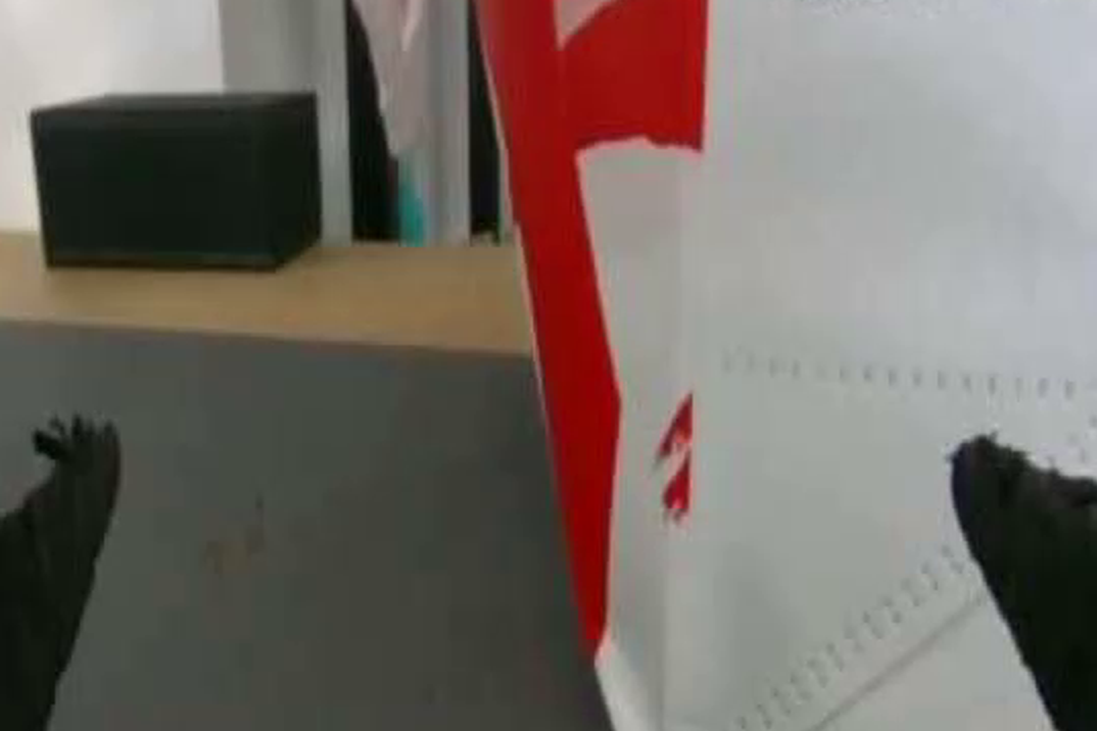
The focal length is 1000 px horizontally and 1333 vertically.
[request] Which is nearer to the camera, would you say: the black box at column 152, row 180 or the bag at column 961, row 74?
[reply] the bag
